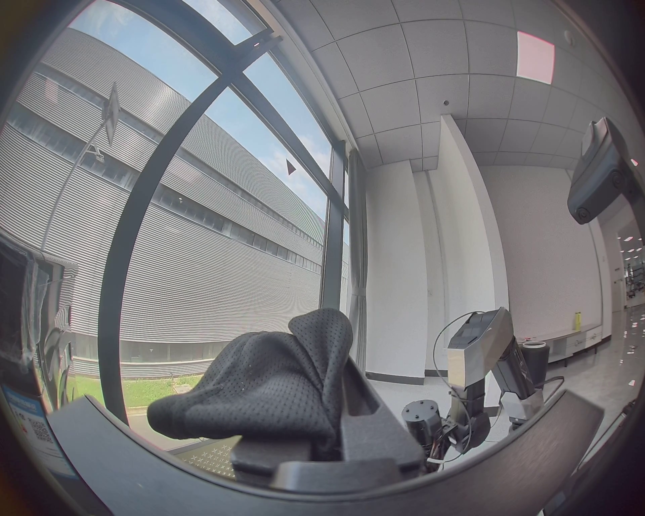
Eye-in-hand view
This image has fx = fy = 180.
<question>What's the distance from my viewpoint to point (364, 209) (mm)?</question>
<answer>2099</answer>
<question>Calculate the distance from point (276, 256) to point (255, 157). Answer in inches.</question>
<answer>24.0</answer>
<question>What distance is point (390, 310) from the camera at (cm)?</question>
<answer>178.2</answer>
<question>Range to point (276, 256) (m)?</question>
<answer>1.058</answer>
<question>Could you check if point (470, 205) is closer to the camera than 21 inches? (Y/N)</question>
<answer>N.</answer>
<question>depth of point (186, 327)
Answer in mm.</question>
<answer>563</answer>
